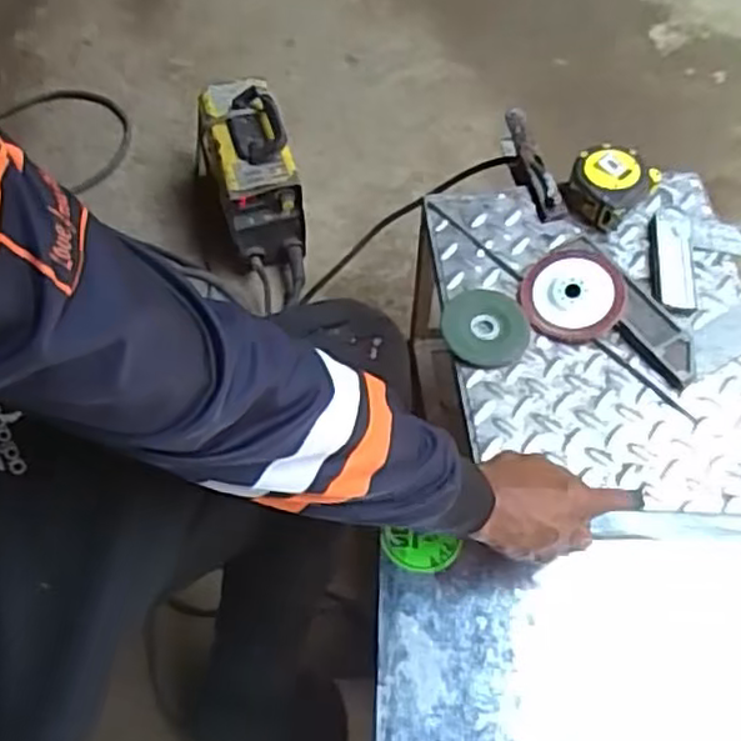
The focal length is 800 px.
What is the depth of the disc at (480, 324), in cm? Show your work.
Edge pixels: (440, 328), (530, 328)
Actual span ≈ 8.9 cm
Apparent span = 530 − 440 = 90 px
Distance from the camera = focal length × actual span / apparent span = 800 × 8.9 / 90 = 79.1 cm
